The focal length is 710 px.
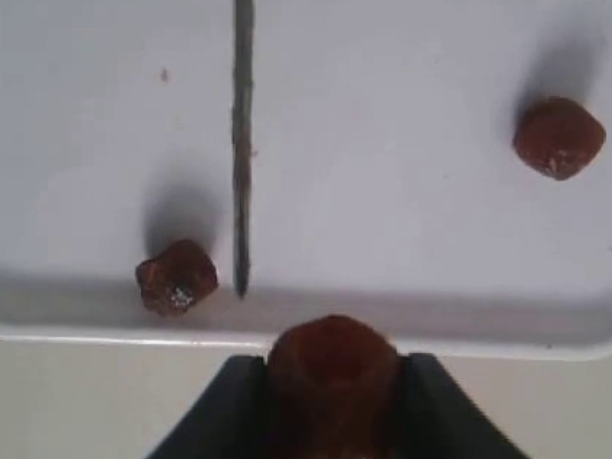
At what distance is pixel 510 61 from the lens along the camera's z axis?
23.5 centimetres

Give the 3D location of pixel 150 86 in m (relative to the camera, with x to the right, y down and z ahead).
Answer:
(-0.049, -0.045, 0.226)

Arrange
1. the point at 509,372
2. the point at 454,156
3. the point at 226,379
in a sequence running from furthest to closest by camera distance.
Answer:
the point at 509,372 > the point at 454,156 > the point at 226,379

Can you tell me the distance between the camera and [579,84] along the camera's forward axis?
0.789 feet

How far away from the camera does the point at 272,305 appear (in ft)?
0.835

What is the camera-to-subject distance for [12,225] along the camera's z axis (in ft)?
0.775

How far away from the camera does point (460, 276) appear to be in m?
0.260

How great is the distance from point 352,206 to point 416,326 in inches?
2.07

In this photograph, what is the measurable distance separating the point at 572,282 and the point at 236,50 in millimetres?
148

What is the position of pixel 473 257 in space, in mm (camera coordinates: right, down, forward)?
(60, 10, 258)

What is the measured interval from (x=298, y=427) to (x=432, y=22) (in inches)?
6.40

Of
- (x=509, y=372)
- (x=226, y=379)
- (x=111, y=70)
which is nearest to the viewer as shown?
(x=226, y=379)

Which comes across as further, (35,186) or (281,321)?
(281,321)

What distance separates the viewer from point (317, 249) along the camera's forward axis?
9.85 inches

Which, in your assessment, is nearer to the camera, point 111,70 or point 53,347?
point 111,70

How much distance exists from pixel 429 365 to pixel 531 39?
0.158m

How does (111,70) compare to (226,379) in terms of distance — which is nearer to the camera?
(226,379)

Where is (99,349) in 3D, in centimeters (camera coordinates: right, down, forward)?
(-7.2, 4.2, 25.4)

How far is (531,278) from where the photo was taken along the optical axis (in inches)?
10.35

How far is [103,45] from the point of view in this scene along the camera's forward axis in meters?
0.221

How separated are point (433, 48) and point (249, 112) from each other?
64mm

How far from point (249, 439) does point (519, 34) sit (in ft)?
0.596

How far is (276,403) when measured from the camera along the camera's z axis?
107 millimetres
